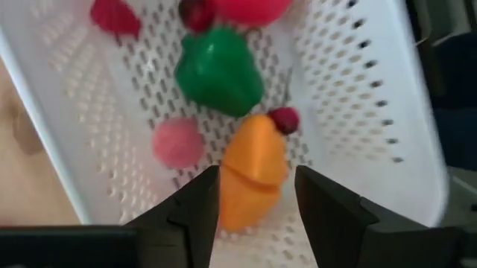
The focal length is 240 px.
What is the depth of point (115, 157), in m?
0.121
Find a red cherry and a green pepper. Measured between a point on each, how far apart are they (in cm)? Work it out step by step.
Red cherry: pixel (285, 117), depth ≈ 16.6 cm
Green pepper: pixel (218, 74), depth ≈ 13.0 cm
Offset across the image ≈ 4.8 cm
Depth offset = 16.6 - 13.0 = 3.6 cm
Distance = sqrt(offset across the image^2 + depth offset^2) = sqrt(4.8^2 + 3.6^2) = 6.0 cm
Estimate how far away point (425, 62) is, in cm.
17.3
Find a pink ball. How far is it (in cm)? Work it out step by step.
Position in the image: (177, 144)
Opposite edges: (153, 143), (203, 143)
Size in the image = 203 - 153 = 50 px
Real size ≈ 3.0 cm
Depth = focal length * real size / size in the image = 240 * 3.0 / 50 = 14.4 cm
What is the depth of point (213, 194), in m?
0.085
